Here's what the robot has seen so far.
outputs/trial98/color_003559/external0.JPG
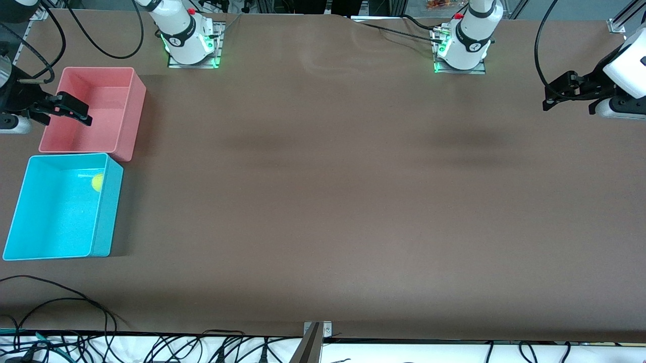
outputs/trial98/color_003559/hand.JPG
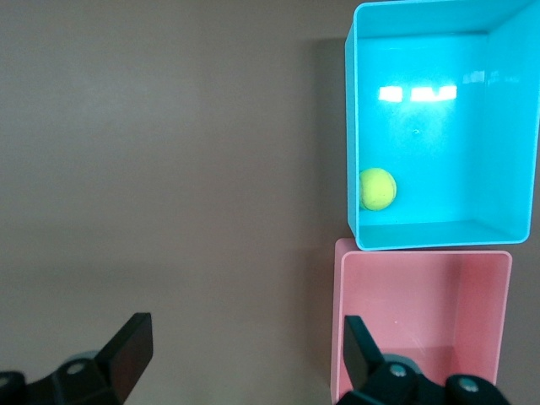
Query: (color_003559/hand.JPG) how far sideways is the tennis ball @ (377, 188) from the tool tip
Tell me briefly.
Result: 17.0 cm to the right, approximately.
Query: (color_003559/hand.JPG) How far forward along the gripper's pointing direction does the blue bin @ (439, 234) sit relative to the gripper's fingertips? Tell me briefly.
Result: 32.4 cm in the pointing direction.
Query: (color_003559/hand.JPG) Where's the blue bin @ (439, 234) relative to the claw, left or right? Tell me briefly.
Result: Right, that's it.
